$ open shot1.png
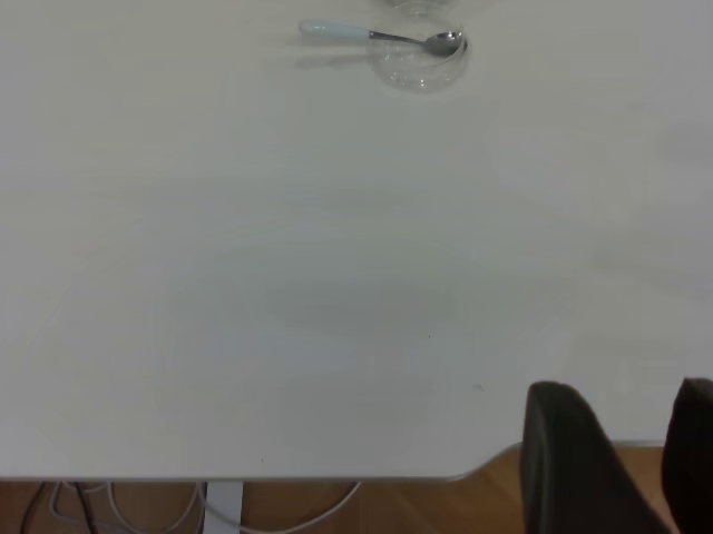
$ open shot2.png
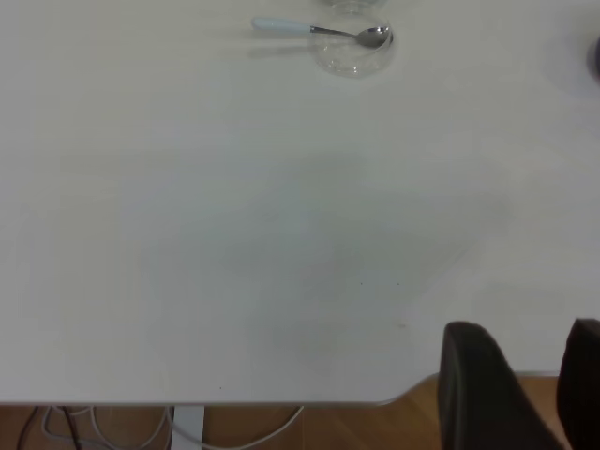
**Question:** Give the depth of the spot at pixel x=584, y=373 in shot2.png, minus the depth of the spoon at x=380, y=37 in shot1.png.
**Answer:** -19.5 inches.

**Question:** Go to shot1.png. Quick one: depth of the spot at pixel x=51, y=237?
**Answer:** 20.7 inches.

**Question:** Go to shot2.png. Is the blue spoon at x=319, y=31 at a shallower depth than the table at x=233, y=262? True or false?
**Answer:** False.

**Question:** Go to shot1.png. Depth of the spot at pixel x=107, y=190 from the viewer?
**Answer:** 21.4 inches.

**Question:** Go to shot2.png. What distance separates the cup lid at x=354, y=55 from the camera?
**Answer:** 23.8 inches.

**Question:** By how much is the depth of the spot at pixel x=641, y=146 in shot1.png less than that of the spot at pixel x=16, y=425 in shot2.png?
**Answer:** 32.7 inches.

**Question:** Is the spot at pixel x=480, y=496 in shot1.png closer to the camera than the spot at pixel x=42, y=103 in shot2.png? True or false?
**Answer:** False.

